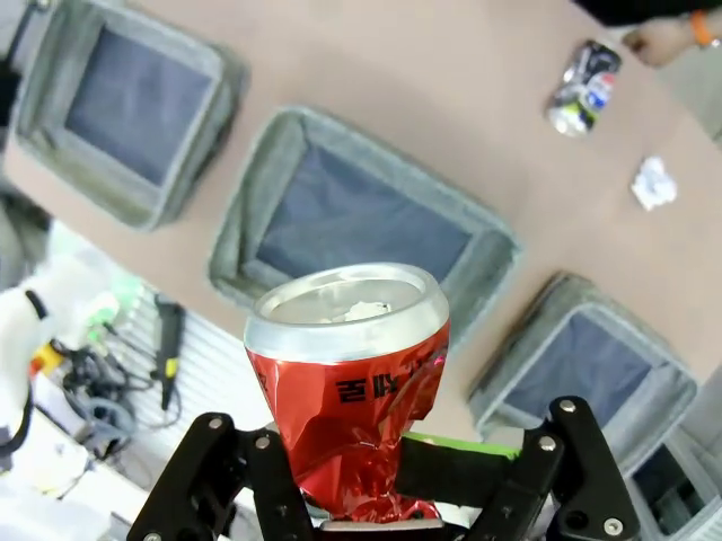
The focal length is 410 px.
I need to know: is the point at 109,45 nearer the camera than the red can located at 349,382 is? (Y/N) N
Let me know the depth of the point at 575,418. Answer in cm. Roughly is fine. approximately 10 centimeters
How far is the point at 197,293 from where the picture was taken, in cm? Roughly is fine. approximately 53 centimeters
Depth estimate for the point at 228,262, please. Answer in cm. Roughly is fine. approximately 46 centimeters
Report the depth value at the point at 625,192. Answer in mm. approximately 430 millimeters
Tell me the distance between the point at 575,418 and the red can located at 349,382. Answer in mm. approximately 67 millimeters
